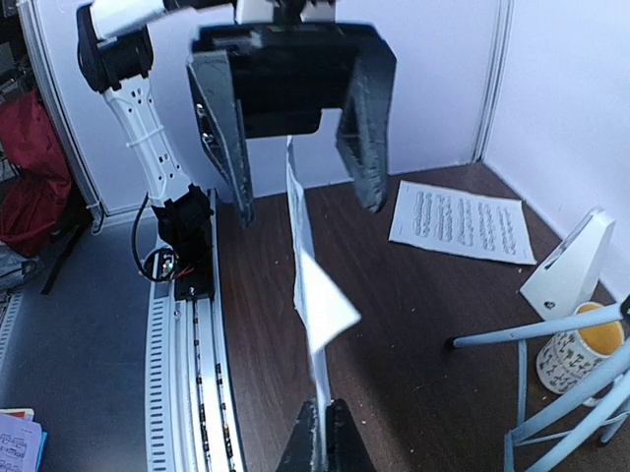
Is the surface at (470, 412) nearer the camera than the surface at (348, 194) is?
(a) No (b) Yes
(b)

Checking: how far is the surface at (411, 238) from my camera right now?
(a) 0.068 m (b) 0.143 m (c) 0.297 m (d) 0.617 m
(d)

Give me the range from the camera to the surface at (143, 459).
(a) 0.320 m (b) 0.117 m (c) 0.193 m
(a)

Work out how far the surface at (338, 55) is from the camera's viewpoint.
(a) 0.093 m (b) 0.152 m
(b)

How much farther off is the surface at (560, 301) than the surface at (483, 434)?
(a) 0.083 m (b) 0.153 m
(a)

What's the spatial distance between the surface at (470, 412) and the surface at (338, 55)?
(a) 0.435 m (b) 0.776 m
(a)

